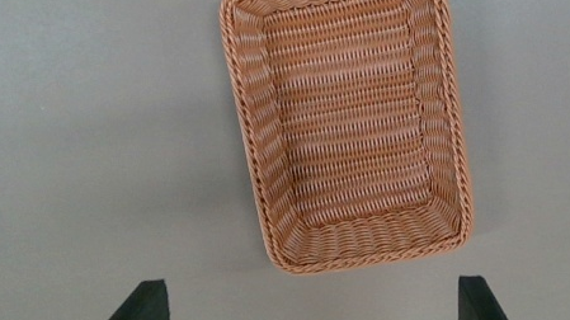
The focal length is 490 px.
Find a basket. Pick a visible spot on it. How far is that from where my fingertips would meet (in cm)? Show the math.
Where the fingertips would meet: pixel (314, 286), depth ≈ 16.4 cm
Basket: pixel (339, 55), depth ≈ 59.2 cm
Ahead = object depth - fingertip depth = 59.2 - 16.4 = 42.8 cm
Right of the fingertips ≈ 0.2 cm
Down from the fingertips ≈ -12.2 cm
Total distance = √(ahead² + right² + down²) = √(42.8² + 0.2² + (-12.2)²) = 44.5 cm
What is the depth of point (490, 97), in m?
0.600
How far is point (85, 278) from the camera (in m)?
0.652
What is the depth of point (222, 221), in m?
0.635
